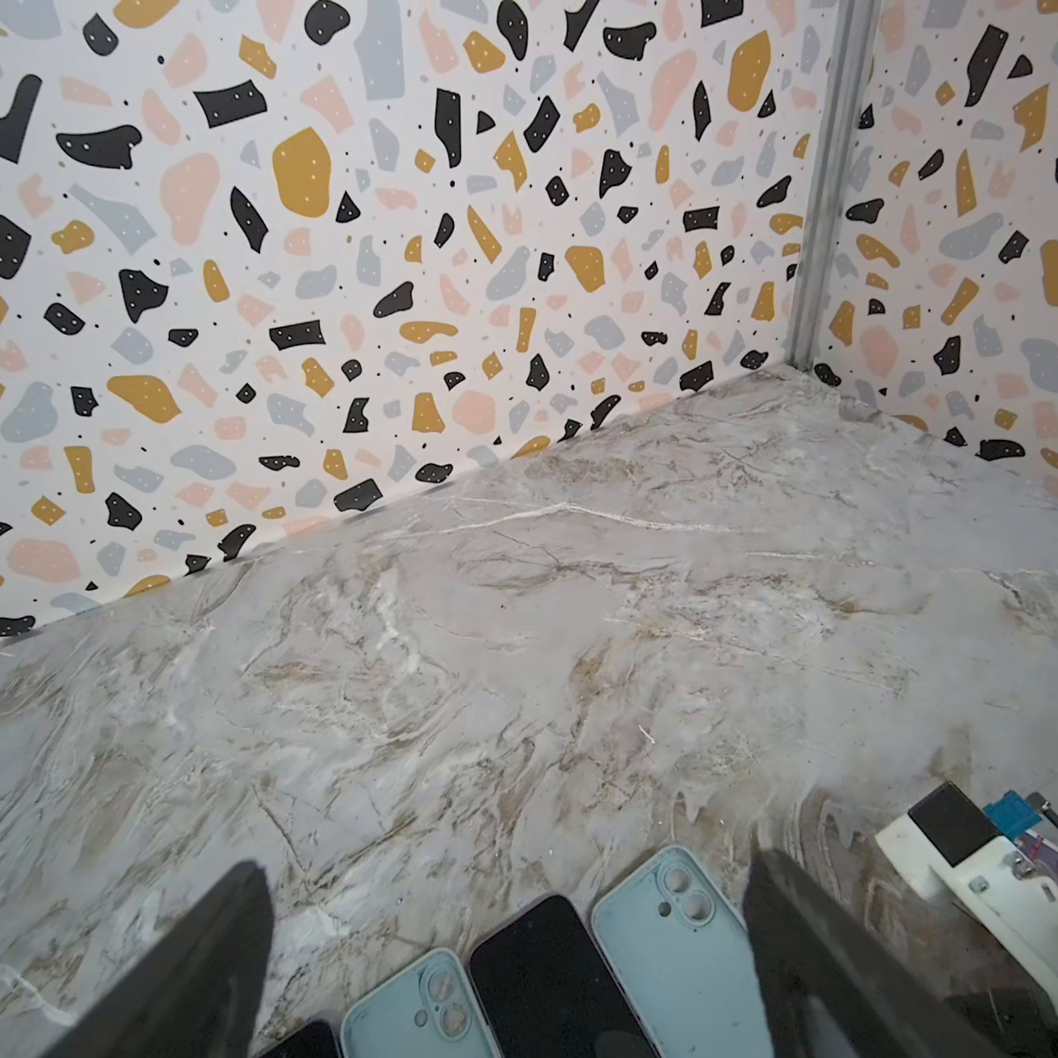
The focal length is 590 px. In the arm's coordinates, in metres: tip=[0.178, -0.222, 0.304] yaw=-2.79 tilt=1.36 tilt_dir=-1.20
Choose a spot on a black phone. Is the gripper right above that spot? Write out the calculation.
Black phone: at (551, 971)
Spot straight below the gripper: below the picture
Error right in the picture ≈ 0.004 m
Error up in the picture ≈ 0.085 m
Picture right, in the arm's axes = (cos(yaw), sin(yaw)) = (cos(-2.79), sin(-2.79)) = (-0.939, -0.344)
Picture up, in the arm's axes = (-sin(yaw), cos(yaw)) = (0.344, -0.939)
Move = error right · picture right + error up · picture up = 0.004 · (-0.939, -0.344) + 0.085 · (0.344, -0.939) = (0.025, -0.081) m
Goal = tip + move = (0.178, -0.222) + (0.025, -0.081) = (0.203, -0.303) m
Distance to move = √(0.025² + (-0.081)²) = 0.085 m
Lined up (within 0.02 m)? 0.085 ≥ 0.02, so no
